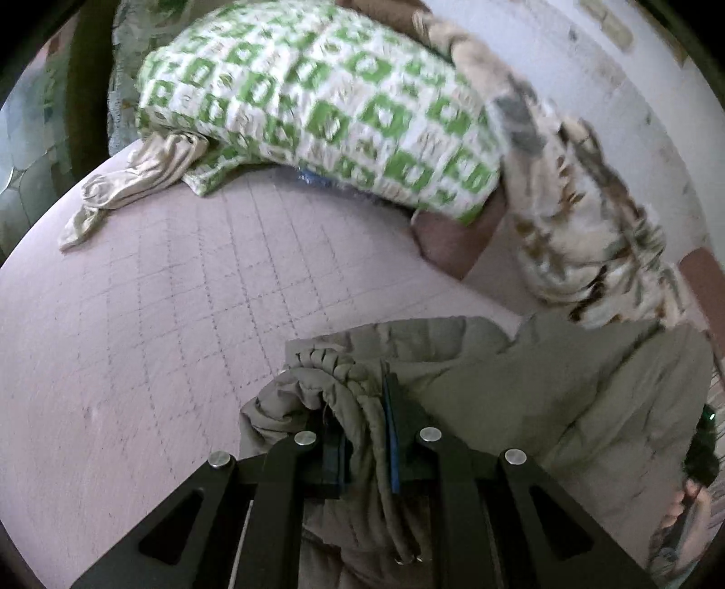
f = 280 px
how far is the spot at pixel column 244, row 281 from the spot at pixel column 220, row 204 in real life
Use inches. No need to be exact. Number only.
5
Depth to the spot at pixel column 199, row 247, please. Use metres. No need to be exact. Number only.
0.23
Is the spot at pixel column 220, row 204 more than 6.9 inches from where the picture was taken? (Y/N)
Y.
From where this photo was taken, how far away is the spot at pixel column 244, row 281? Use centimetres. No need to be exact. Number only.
24
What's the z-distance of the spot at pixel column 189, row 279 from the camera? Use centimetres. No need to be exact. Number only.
22
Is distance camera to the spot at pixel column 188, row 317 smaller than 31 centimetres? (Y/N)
Y.
